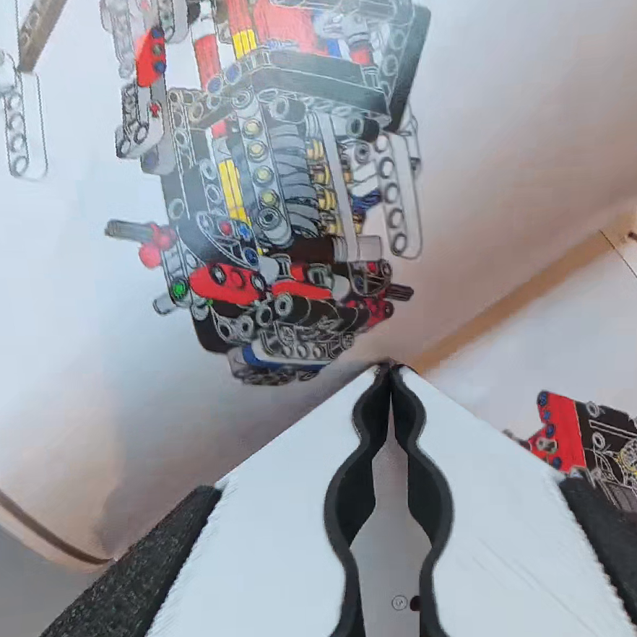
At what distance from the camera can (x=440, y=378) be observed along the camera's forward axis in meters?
0.167

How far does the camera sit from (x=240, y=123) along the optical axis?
0.144 metres

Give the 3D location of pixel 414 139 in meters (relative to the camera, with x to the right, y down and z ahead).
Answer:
(0.022, -0.039, 0.138)

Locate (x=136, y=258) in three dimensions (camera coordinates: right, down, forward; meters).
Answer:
(-0.039, -0.012, 0.139)

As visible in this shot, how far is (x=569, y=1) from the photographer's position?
0.143 metres

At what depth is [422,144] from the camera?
138 millimetres

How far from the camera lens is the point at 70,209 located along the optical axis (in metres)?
0.146

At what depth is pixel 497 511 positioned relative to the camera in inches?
3.29

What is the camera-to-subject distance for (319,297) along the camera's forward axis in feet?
0.444

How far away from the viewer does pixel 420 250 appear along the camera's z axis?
0.456 feet

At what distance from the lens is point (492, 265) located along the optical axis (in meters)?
0.147

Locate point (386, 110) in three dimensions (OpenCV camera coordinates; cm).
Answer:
(1.6, -4.5, 14.0)
